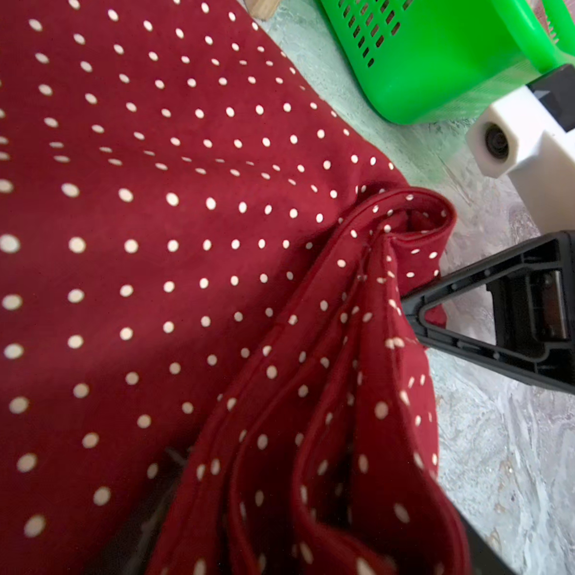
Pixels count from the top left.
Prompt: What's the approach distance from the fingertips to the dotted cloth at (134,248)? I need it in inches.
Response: 1.3 in

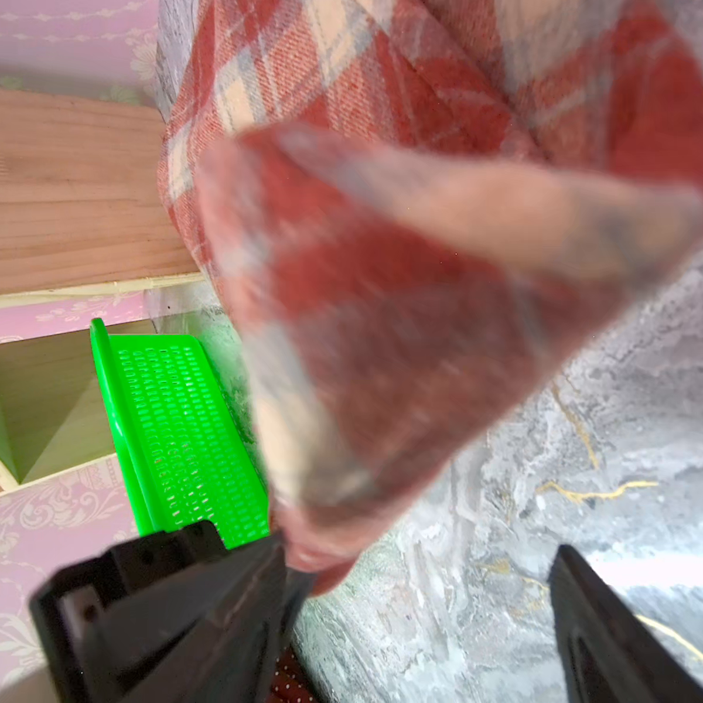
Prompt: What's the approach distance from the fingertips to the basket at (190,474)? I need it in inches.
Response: 7.6 in

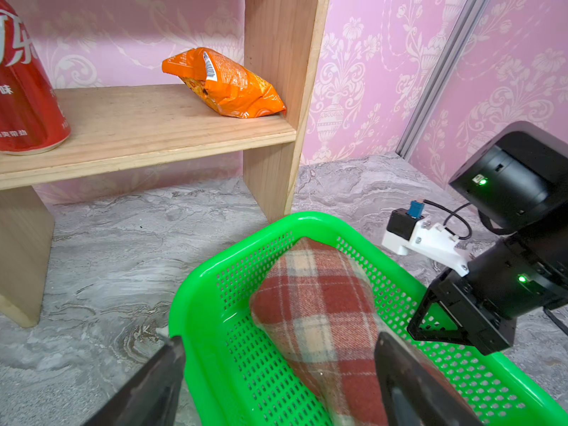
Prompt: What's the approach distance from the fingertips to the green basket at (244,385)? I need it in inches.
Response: 4.2 in

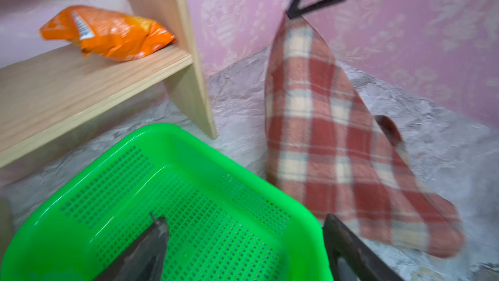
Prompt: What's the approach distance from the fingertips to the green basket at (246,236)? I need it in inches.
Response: 5.3 in

